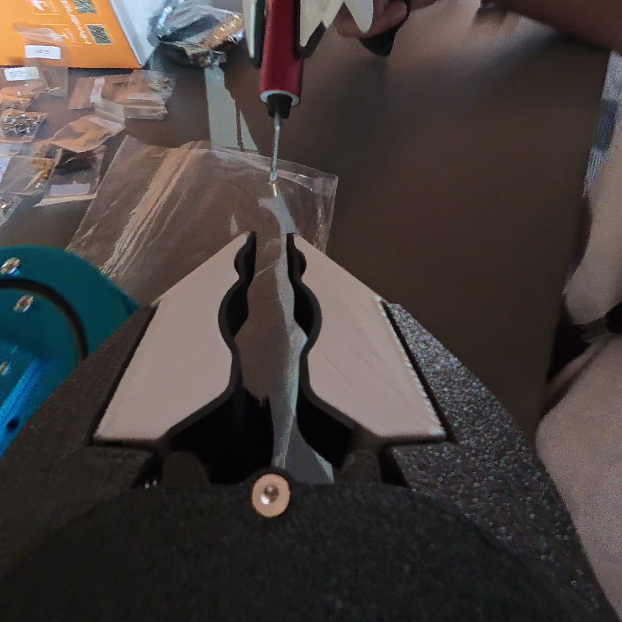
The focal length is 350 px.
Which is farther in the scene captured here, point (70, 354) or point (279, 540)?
point (70, 354)

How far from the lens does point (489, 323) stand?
200 millimetres

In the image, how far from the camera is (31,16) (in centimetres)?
23.9

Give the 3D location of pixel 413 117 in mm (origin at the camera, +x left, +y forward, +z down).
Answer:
(-75, 254, -146)

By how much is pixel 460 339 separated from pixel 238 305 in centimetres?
13.9

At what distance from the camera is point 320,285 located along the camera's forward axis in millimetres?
103

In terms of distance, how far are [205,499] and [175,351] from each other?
0.04 m

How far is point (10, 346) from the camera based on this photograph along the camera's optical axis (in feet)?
0.37

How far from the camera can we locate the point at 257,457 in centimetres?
17.1

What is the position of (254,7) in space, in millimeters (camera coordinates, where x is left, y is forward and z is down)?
(27, 144, -142)

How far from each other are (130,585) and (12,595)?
0.01 meters

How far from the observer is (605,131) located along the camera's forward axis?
0.864 feet

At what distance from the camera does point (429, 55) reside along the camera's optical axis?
11.00 inches

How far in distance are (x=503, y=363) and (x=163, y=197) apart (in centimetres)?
23.0

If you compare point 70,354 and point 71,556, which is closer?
point 71,556

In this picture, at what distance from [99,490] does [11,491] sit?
14 mm

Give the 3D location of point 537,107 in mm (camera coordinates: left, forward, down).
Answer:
(-163, 257, -150)

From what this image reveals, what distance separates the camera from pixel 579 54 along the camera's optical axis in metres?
0.28

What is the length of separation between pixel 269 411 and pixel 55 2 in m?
0.35

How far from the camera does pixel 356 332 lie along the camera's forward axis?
0.292 ft
